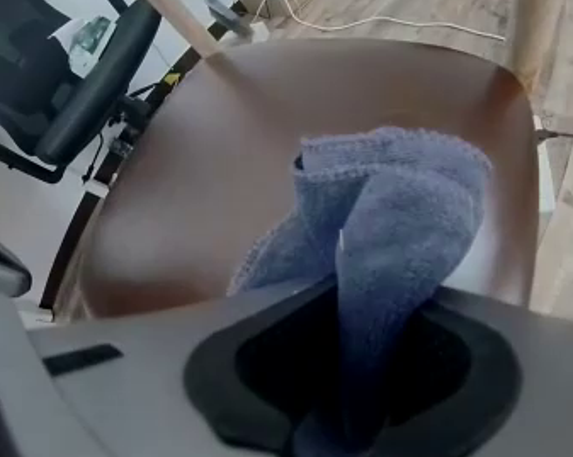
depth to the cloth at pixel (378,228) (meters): 0.082
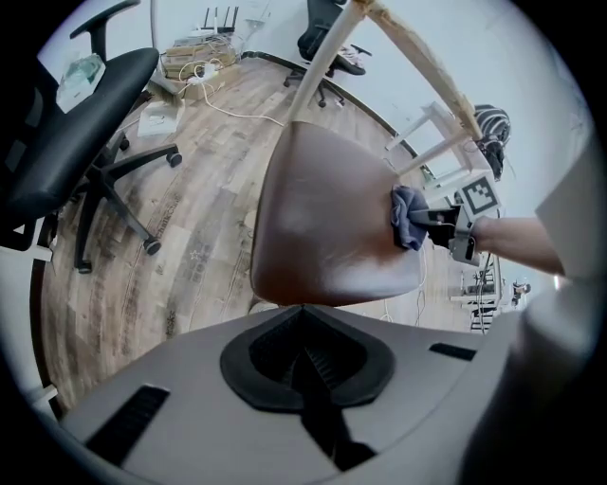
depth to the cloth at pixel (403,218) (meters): 0.271
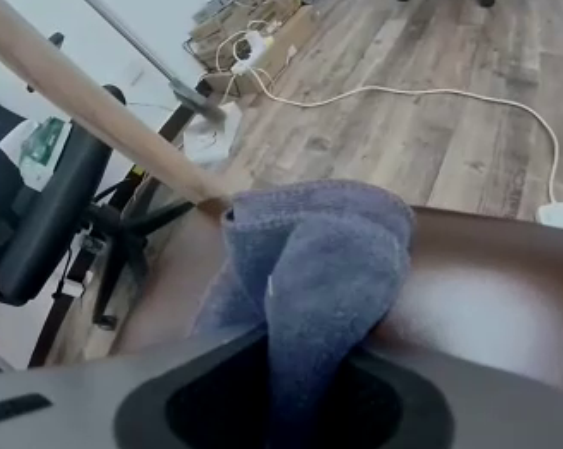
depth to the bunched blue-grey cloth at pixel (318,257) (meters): 0.090
